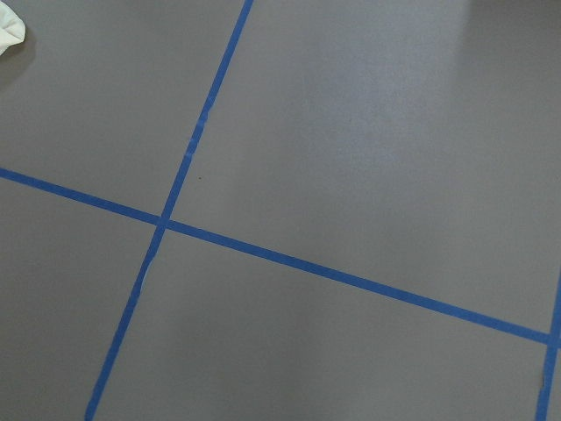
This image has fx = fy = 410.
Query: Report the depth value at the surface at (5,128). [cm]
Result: 45.6 centimetres.
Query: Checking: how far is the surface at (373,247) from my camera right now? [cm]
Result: 40.9 centimetres.
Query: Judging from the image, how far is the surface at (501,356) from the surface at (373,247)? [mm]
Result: 155 millimetres.
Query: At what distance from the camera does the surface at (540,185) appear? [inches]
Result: 16.4 inches.
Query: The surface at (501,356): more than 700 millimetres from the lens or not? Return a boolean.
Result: False
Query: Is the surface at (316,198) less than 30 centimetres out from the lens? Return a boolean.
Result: False
